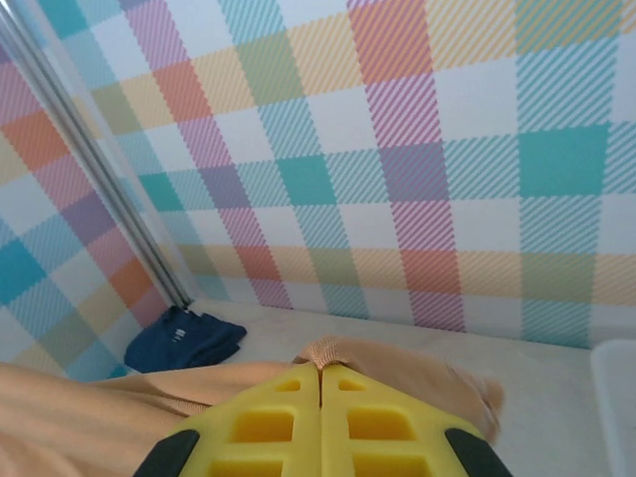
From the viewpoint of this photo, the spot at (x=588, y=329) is 578 millimeters away.
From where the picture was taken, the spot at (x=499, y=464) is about 54 millimeters away.
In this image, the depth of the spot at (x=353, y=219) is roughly 641 millimeters.
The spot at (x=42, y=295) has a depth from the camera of 733 millimeters.
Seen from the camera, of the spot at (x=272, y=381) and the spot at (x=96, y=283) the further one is the spot at (x=96, y=283).
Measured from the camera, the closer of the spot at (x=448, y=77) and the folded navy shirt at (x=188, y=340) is the spot at (x=448, y=77).
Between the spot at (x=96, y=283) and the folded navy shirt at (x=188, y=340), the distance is 240 millimeters.
